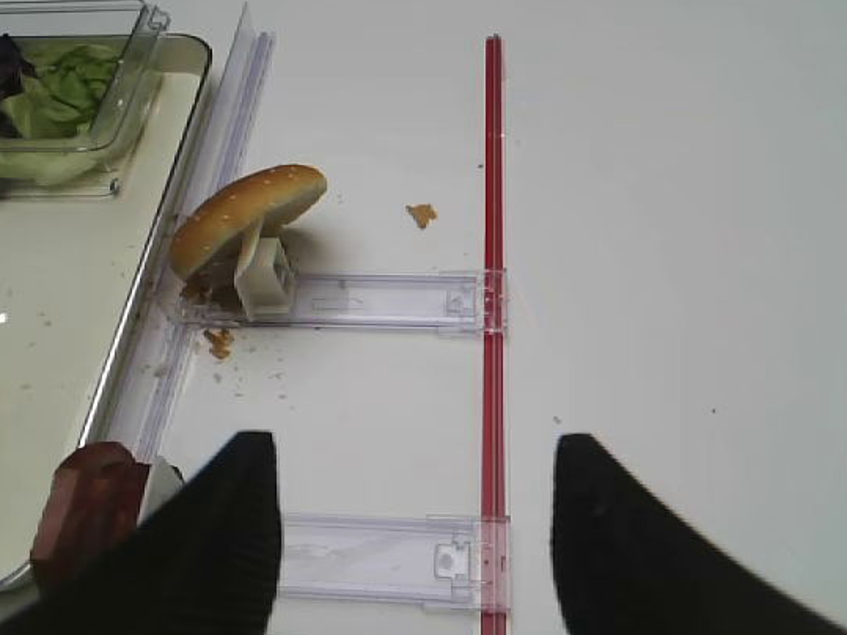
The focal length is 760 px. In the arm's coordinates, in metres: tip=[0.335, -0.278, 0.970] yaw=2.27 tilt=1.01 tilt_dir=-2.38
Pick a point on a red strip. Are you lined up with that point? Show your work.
Red strip: at (495, 506)
Going straight down, the gripper lands: below the picture
Error right in the picture: about 0.015 m
Error up in the picture: about 0.077 m
Picture right, in the arm's axes = (cos(yaw), sin(yaw)) = (cos(2.27), sin(2.27)) = (-0.644, 0.765)
Picture up, in the arm's axes = (-sin(yaw), cos(yaw)) = (-0.765, -0.644)
Move = error right * picture right + error up * picture up = 0.015 * (-0.644, 0.765) + 0.077 * (-0.765, -0.644) = (-0.069, -0.038) m
Target = tip + move = (0.335, -0.278) + (-0.069, -0.038) = (0.266, -0.316) m
Distance to move = sqrt((-0.069)^2 + (-0.038)^2) = 0.079 m
Lined up (within 0.02 m)? 0.079 >= 0.02, so no
